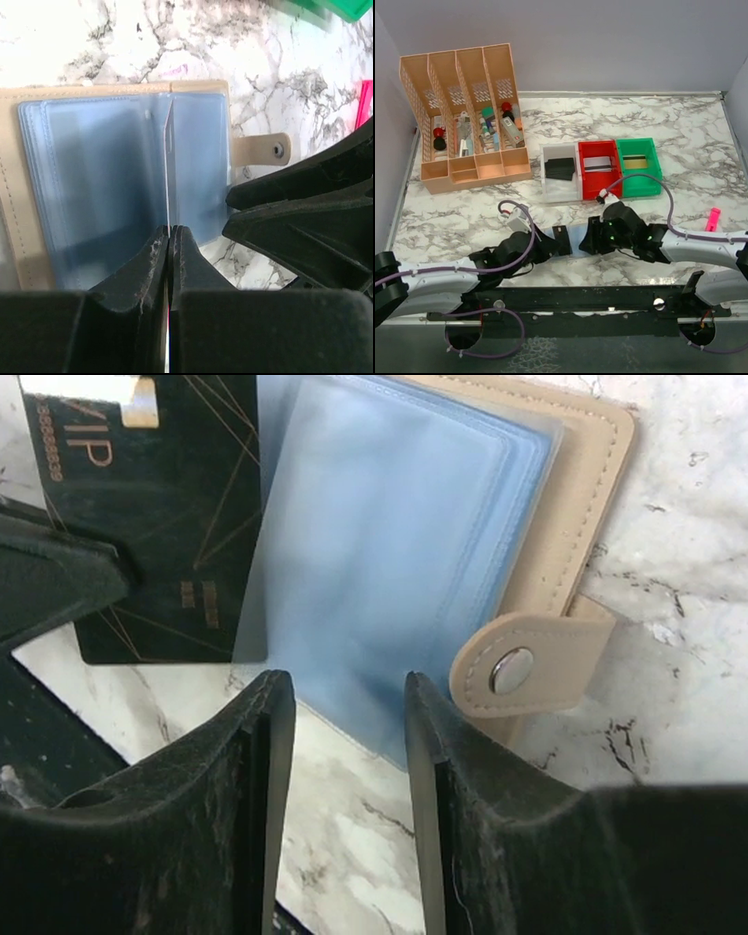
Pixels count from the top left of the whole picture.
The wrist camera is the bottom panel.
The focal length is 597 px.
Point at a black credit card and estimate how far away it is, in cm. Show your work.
Position in the image: (154, 504)
Endpoints: (46, 509), (263, 506)
Apparent span = sqrt((263 - 46)^2 + (509 - 506)^2) = 217 px
Physical span ≈ 5.3 cm
Depth = focal length * physical span / apparent span = 597 * 5.3 / 217 = 14.6 cm
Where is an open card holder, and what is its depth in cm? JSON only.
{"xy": [592, 456], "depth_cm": 13.1}
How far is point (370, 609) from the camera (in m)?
0.156
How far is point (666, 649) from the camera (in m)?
0.131
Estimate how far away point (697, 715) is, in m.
0.130
